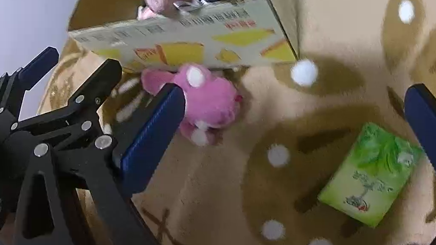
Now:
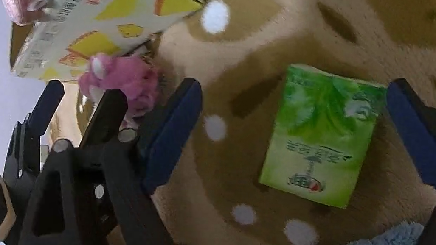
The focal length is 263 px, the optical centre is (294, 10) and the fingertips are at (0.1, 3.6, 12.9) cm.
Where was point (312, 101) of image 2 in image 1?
[379, 147]
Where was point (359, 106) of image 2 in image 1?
[407, 157]
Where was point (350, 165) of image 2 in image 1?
[390, 195]
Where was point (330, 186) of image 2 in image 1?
[372, 208]
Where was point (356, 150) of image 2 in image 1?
[397, 185]
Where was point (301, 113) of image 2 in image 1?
[370, 154]
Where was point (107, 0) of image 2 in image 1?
[240, 29]
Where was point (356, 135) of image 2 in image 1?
[400, 175]
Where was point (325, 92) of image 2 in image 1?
[389, 143]
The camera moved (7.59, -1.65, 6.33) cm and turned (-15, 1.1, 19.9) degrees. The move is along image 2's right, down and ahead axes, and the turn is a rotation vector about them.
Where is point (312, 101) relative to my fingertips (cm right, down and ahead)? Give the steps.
In image 1: (379, 147)
Lens distortion: too large to triangulate
Depth by eye ≈ 12.9 cm
Right of the camera = (x - centre x) × depth / focal length = (312 - 294) × 12.9 / 263 = 0.9 cm
Down from the camera = (y - centre y) × depth / focal length = (101 - 10) × 12.9 / 263 = 4.5 cm
Offset = (right, down, depth) - fingertips = (0.9, 4.5, 12.9) - (0.1, 3.6, 12.9) = (0.8, 0.9, 0.0) cm
Would the fingertips close on that exact spot? yes
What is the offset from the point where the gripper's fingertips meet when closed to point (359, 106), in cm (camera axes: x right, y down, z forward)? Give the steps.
In image 1: (407, 157)
Lens distortion: too large to triangulate
Depth by eye ≈ 12.2 cm
Right of the camera ≈ 3.2 cm
Down from the camera ≈ 4.8 cm
Offset = (right, down, depth) - fingertips = (3.2, 4.8, 12.2) - (0.1, 3.6, 12.9) = (3.1, 1.2, -0.7) cm
Would the fingertips close on that exact spot? maybe
